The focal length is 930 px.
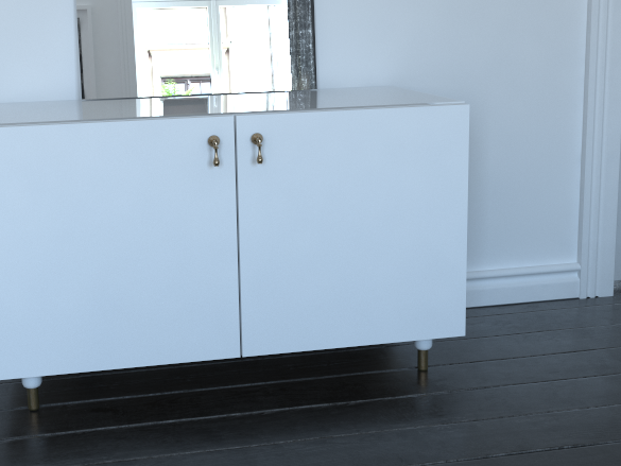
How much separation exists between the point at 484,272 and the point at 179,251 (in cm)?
123

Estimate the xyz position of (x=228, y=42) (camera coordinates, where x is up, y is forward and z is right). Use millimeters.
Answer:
(555, 2695, -238)

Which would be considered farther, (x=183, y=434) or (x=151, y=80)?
(x=151, y=80)

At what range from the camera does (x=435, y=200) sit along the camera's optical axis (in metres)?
2.41

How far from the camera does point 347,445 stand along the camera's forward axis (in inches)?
85.6

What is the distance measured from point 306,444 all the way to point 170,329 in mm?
432

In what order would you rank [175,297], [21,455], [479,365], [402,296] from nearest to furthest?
[21,455], [175,297], [402,296], [479,365]

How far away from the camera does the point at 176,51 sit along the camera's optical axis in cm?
266

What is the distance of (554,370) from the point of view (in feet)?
8.56

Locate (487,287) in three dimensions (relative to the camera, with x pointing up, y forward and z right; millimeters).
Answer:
(-173, 3123, 573)

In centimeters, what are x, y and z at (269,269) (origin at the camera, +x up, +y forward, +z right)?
(-9, 233, -10)

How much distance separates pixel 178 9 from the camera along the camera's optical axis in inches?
104

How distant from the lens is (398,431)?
2.24 metres

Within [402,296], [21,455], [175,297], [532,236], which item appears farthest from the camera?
[532,236]

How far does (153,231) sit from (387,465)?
0.76 m

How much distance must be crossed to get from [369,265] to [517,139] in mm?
912

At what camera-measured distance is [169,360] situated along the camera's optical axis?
2.32m

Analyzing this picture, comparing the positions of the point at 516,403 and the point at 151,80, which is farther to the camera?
the point at 151,80

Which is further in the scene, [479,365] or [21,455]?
[479,365]

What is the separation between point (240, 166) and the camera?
2254 millimetres

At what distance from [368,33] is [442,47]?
24 cm

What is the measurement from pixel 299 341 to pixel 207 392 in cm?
28

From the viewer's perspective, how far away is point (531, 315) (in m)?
3.05
